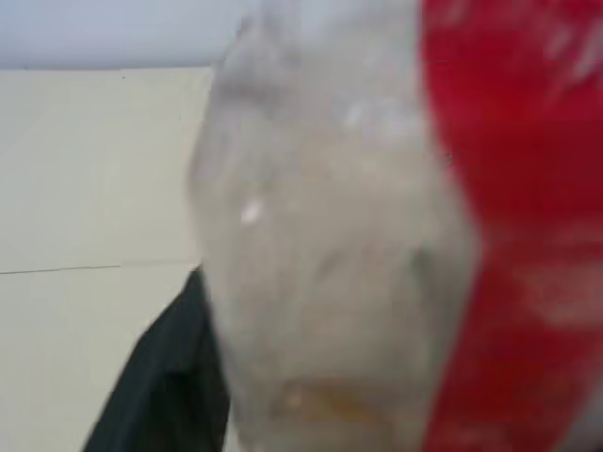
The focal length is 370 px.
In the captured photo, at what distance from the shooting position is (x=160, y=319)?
0.241 ft
